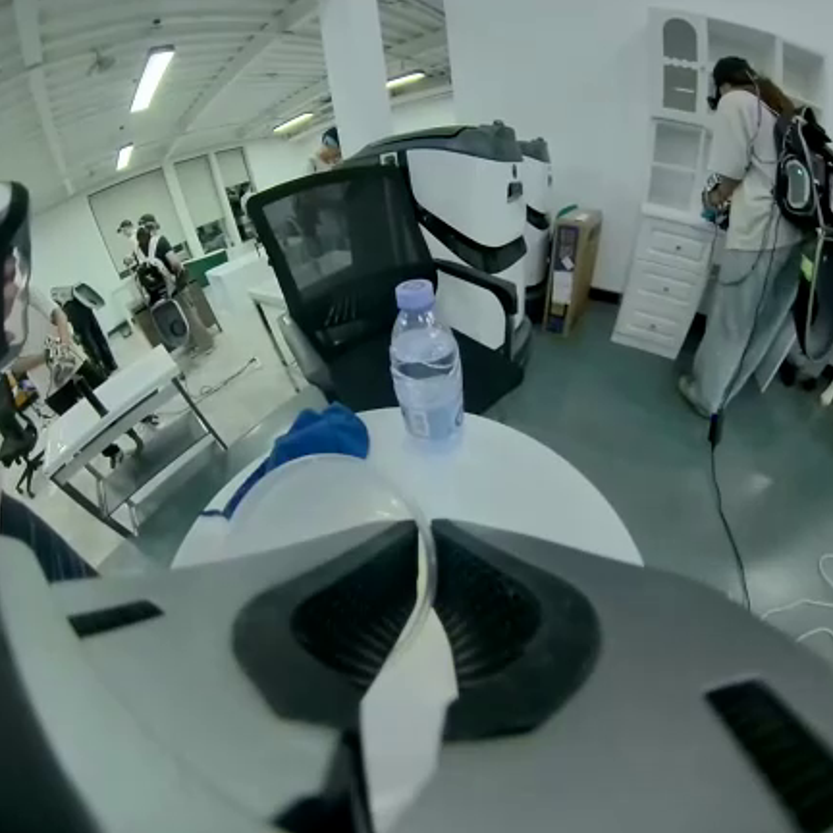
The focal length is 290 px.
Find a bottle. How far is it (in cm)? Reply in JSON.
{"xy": [427, 378], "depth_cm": 26.1}
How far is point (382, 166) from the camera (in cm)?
79.7
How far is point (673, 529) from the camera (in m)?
0.72
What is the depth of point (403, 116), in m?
3.60
